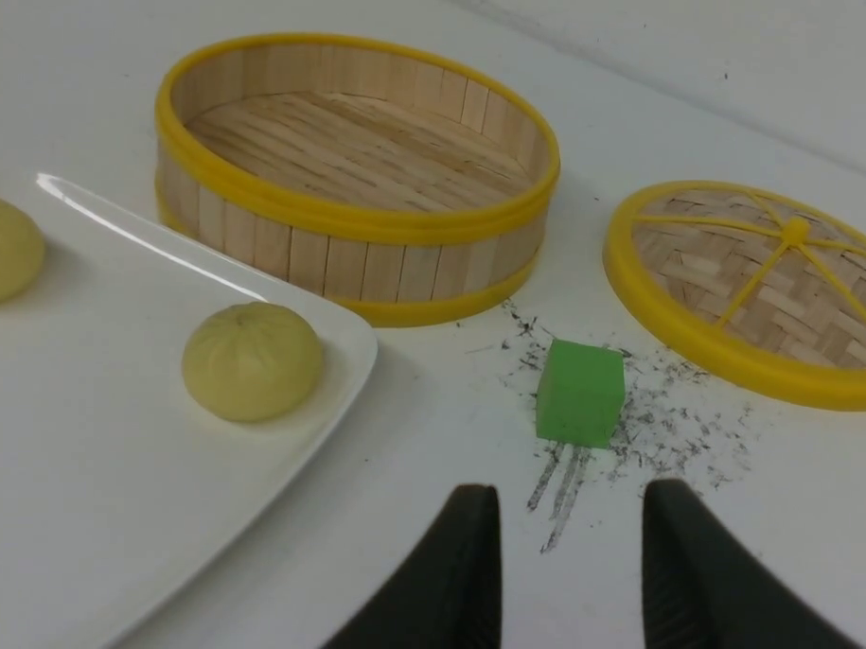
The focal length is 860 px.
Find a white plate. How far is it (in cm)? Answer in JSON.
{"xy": [90, 486], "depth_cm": 32.4}
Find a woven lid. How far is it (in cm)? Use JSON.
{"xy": [776, 297], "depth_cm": 49.5}
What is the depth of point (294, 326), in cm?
36.6
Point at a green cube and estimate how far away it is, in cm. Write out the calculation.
Position in the image: (582, 390)
Edge pixels: (571, 442), (591, 346)
Size in the image = √((591 − 571)² + (442 − 346)²) = 98 px
Actual size ≈ 4.6 cm
Depth = focal length × actual size / size in the image = 860 × 4.6 / 98 = 40.4 cm
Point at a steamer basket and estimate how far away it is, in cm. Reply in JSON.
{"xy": [360, 163], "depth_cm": 51.7}
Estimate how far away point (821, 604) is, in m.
0.362
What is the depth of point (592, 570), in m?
0.350
